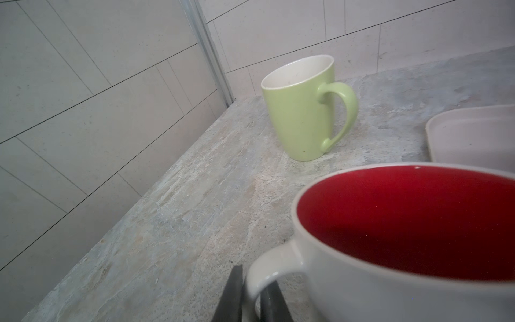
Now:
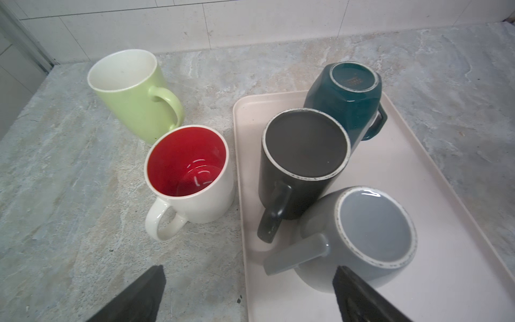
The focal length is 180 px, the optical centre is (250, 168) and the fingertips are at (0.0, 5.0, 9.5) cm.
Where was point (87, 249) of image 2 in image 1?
[212, 248]
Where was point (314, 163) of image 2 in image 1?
out of view
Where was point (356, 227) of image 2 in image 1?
out of view
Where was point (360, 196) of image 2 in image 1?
out of view
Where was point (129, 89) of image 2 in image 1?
[298, 85]
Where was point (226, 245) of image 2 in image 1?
out of view
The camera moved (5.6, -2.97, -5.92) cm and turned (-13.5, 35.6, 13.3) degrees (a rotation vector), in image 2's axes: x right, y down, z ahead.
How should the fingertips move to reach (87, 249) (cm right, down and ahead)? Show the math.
In image 1: (212, 248)
Lens distortion: small
Corrected for the turn = (212, 248) rotated by (13.5, -35.6, -13.3) degrees = (92, 243)
Disparity in y = 243 − 249 = -6 px, too small to triangulate
Depth by eye ≈ 21.8 cm
Right of the camera ≈ -19.8 cm
Down from the camera ≈ 9.1 cm
Offset = (right, down, depth) − fingertips = (-19.8, 9.1, 21.8) − (0.0, 5.0, 9.5) = (-19.8, 4.1, 12.3) cm
Between the fingers? no
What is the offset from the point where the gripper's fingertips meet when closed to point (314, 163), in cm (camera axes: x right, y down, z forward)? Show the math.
In image 1: out of view, so can't triangulate
Depth by eye ≈ 15.1 cm
Right of the camera = (x − centre x) × depth / focal length = (314 − 250) × 15.1 / 180 = 5.4 cm
Down from the camera = (y − centre y) × depth / focal length = (163 − 168) × 15.1 / 180 = -0.4 cm
Offset = (right, down, depth) − fingertips = (5.4, -0.4, 15.1) − (0.0, 5.0, 9.5) = (5.4, -5.4, 5.6) cm
Between the fingers? no
